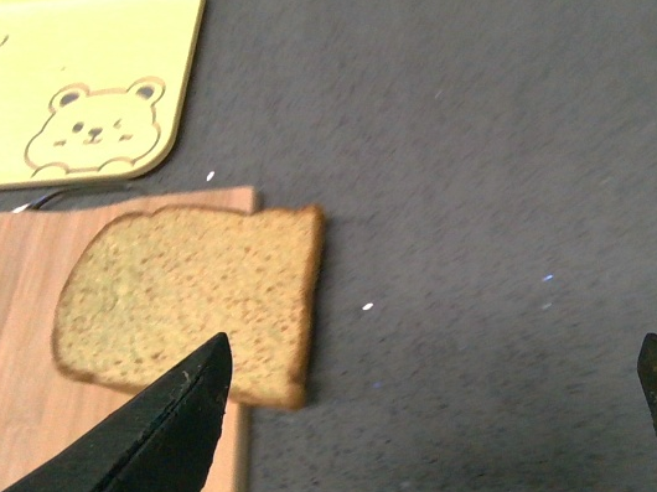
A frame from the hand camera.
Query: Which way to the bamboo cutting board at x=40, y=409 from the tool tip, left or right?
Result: left
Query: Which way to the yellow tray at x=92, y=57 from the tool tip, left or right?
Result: left
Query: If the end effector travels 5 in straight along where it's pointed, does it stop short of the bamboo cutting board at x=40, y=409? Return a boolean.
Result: False
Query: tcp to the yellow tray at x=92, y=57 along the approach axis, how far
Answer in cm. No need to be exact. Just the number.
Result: 36
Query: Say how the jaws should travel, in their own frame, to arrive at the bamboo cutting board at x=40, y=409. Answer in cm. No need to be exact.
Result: left 19 / down 14 / forward 11
